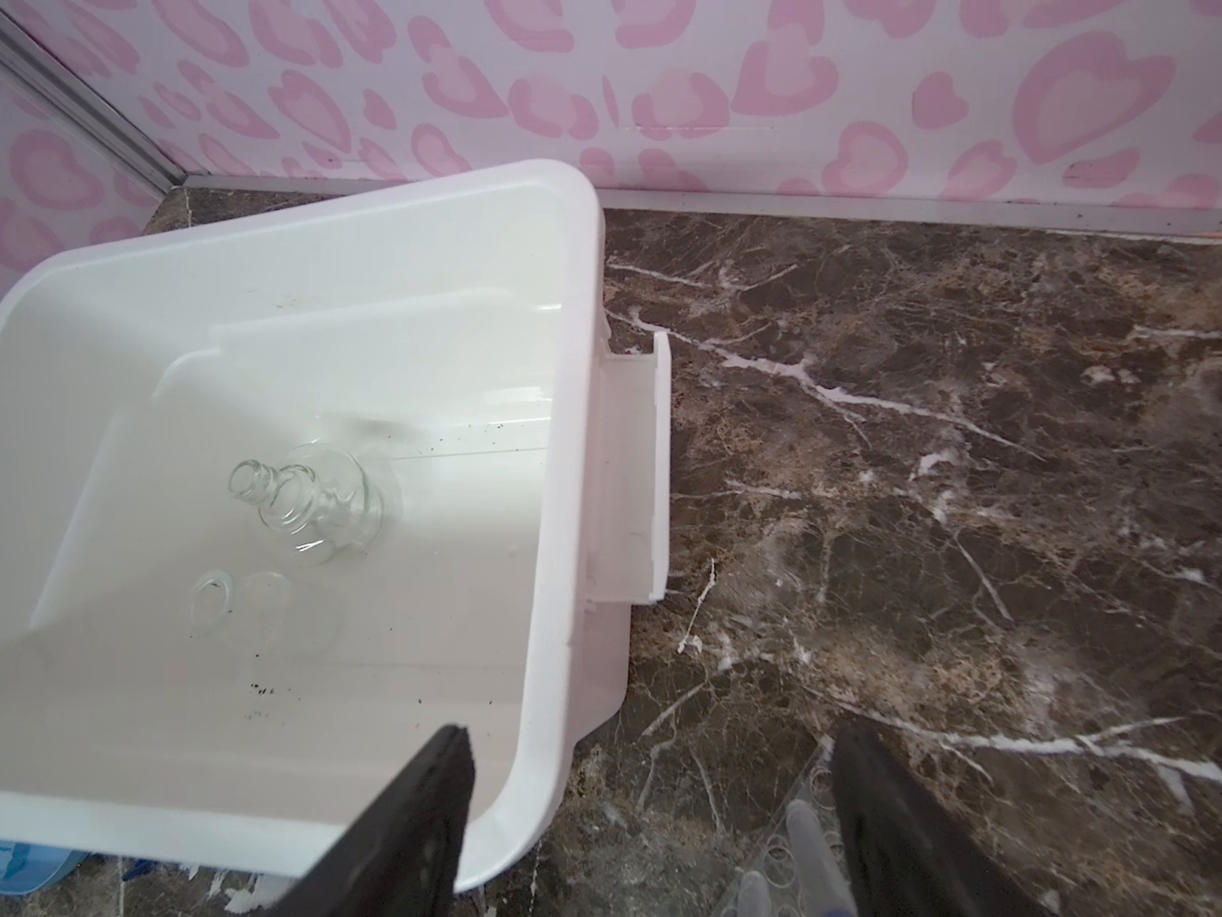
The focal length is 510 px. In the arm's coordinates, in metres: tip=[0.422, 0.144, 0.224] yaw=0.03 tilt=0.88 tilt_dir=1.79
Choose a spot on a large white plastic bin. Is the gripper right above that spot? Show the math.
Large white plastic bin: at (389, 322)
Spot straight below the gripper: (728, 708)
Gap right in the image ≈ -0.167 m
Gap up in the image ≈ 0.189 m
Image right, in the arm's axes = (cos(yaw), sin(yaw)) = (cos(0.03), sin(0.03)) = (1.000, 0.030)
Image up, in the arm's axes = (-sin(yaw), cos(yaw)) = (-0.030, 1.000)
Move = gap right × image right + gap up × image up = -0.167 × (1.000, 0.030) + 0.189 × (-0.030, 1.000) = (-0.173, 0.184) m
Goal = tip + move = (0.422, 0.144) + (-0.173, 0.184) = (0.249, 0.328) m
Length of the move = √((-0.173)² + 0.184²) = 0.253 m
Lined up (within 0.02 m)? 0.253 ≥ 0.02, so no
